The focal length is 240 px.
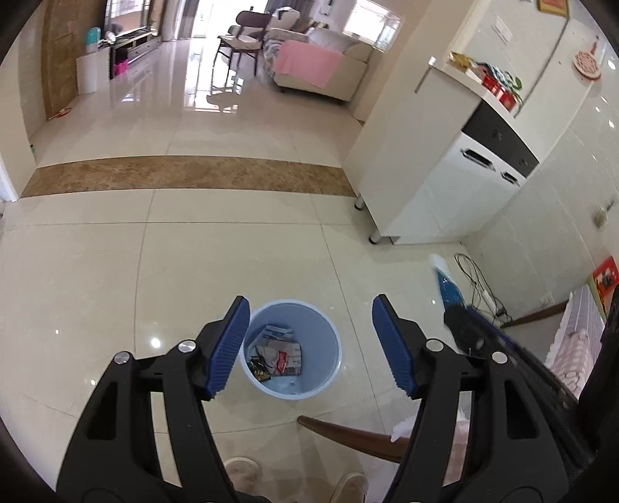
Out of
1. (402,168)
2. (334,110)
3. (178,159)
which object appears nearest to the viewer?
(402,168)

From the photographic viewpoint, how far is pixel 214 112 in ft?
4.79

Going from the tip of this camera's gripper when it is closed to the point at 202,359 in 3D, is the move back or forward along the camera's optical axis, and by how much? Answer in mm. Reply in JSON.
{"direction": "back", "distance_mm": 60}

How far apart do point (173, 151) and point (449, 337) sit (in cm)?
174.4

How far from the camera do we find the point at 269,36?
246.0 cm

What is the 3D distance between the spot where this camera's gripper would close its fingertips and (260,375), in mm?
643

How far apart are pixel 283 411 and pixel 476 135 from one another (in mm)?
1148

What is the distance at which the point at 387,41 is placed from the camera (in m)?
1.71

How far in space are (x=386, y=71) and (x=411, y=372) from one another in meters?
2.37

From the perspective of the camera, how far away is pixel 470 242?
1.46 m

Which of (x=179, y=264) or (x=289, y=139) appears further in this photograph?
(x=289, y=139)

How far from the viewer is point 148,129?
1.15 metres

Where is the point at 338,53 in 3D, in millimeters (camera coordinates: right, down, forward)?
(258, -1740, 1749)

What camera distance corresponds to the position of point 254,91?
6.263 ft

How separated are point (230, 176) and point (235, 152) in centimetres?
22.1

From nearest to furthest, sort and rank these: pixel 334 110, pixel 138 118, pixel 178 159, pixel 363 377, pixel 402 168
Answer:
pixel 363 377 < pixel 402 168 < pixel 178 159 < pixel 138 118 < pixel 334 110

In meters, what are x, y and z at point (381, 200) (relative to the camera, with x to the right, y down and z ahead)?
(0.331, -0.181, 1.089)

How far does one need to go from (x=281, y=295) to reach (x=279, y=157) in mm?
854

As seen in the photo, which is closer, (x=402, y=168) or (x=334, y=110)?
(x=402, y=168)

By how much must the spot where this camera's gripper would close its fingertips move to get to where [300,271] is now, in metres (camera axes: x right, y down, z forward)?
(-0.043, 0.095, 0.804)

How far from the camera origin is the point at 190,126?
1278 millimetres

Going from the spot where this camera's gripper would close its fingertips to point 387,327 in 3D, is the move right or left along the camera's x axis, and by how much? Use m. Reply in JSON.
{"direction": "right", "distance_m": 0.033}

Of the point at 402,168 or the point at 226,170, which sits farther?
the point at 226,170

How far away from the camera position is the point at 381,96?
1075 mm

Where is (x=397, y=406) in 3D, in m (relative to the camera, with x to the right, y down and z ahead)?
(0.329, 0.643, 0.706)

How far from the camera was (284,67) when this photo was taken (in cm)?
179.3

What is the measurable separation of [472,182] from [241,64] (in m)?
2.85
